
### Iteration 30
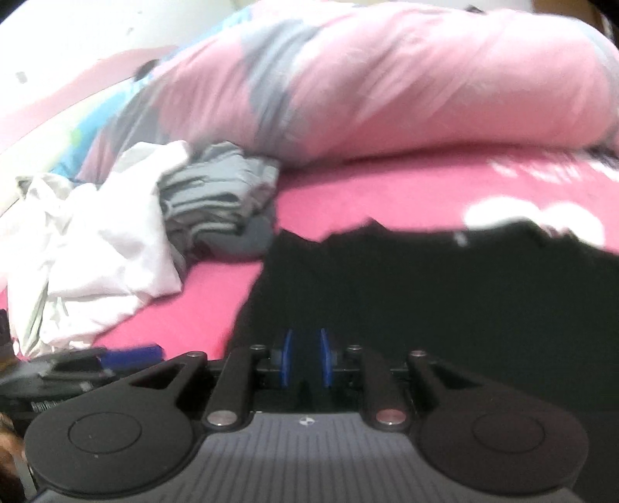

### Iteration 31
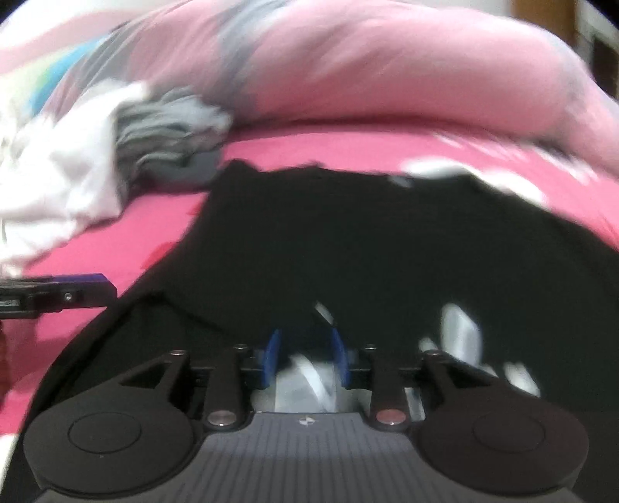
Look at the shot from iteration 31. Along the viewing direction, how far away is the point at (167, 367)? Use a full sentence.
The range from the camera to the point at (167, 367) is 7.7 cm.
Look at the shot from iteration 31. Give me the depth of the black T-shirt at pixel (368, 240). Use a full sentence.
Measured from the camera, the black T-shirt at pixel (368, 240) is 22.8 cm away.
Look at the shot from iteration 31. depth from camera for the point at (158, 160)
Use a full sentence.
The distance from the camera to the point at (158, 160) is 30.6 cm.
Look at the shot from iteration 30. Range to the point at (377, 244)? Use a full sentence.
From the lens, the point at (377, 244) is about 29.3 cm away.
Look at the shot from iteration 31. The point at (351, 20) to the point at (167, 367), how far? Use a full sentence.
The Euclidean distance from the point at (351, 20) to the point at (167, 367) measures 45.3 cm.
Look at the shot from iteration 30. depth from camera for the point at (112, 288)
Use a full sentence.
The range from the camera to the point at (112, 288) is 31.4 cm.
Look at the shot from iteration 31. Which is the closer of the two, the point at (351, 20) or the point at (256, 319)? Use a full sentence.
When the point at (351, 20) and the point at (256, 319) are compared by distance to the camera, the closer is the point at (256, 319).
